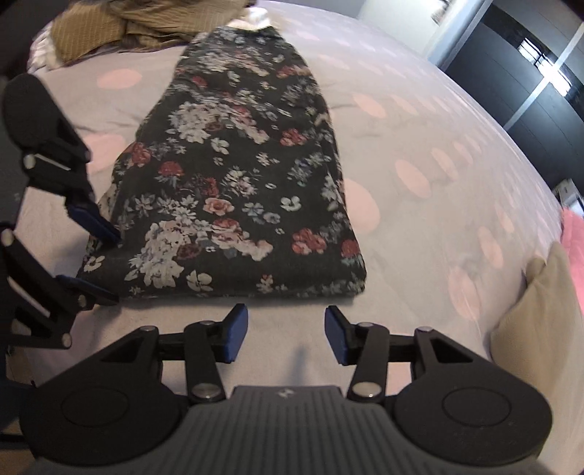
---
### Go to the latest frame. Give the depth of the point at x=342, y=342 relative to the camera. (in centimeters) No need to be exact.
Roughly 9 centimetres.

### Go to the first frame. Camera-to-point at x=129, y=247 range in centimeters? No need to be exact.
Roughly 14 centimetres.

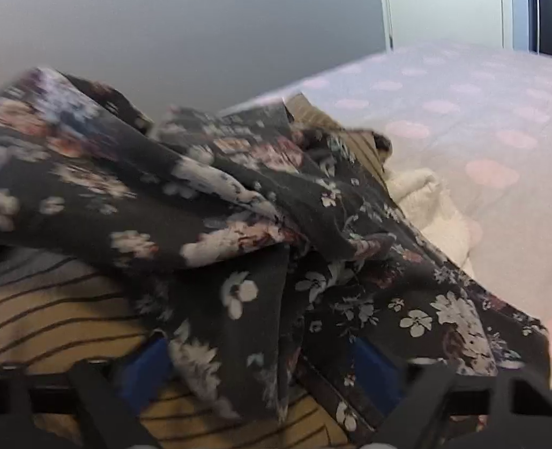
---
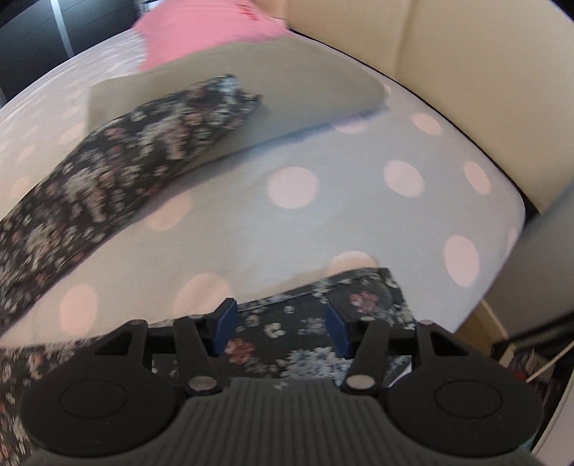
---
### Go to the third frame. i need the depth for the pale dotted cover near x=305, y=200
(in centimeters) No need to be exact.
Roughly 35 centimetres.

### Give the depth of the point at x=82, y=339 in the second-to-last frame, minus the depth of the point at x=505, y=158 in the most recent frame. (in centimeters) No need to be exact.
-23 centimetres.

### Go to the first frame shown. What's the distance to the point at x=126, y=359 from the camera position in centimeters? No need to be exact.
Roughly 7 centimetres.

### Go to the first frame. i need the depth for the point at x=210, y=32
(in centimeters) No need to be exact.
Roughly 28 centimetres.

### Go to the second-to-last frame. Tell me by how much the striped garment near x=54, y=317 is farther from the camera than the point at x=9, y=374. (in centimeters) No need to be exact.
Roughly 9 centimetres.

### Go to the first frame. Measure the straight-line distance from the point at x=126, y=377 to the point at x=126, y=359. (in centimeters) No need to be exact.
Roughly 2 centimetres.

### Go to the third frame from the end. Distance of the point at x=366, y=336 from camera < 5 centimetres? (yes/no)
No.

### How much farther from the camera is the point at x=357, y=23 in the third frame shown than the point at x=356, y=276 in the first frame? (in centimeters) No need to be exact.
30 centimetres.

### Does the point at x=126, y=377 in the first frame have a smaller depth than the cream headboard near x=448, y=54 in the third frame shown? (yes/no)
Yes.

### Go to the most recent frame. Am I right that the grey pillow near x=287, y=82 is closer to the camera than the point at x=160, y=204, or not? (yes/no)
No.

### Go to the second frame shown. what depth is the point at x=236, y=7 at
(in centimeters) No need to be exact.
Roughly 147 centimetres.

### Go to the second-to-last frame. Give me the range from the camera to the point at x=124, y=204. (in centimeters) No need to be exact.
Roughly 16 centimetres.

